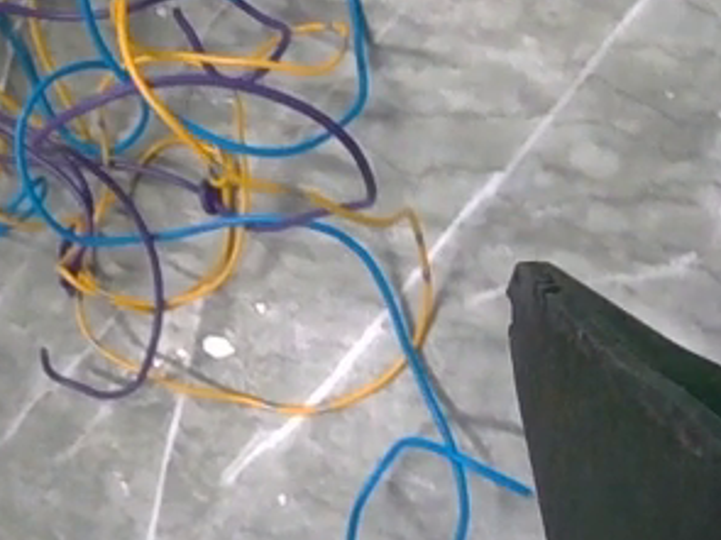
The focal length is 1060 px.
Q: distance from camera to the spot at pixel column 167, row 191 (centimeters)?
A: 25.7 cm
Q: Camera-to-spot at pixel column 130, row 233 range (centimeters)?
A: 26.1 cm
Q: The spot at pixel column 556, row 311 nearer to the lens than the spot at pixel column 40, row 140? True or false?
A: True
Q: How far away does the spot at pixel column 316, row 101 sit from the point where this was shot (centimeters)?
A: 23.8 cm
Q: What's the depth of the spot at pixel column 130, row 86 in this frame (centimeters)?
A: 25.6 cm
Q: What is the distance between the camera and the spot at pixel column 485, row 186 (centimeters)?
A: 22.5 cm
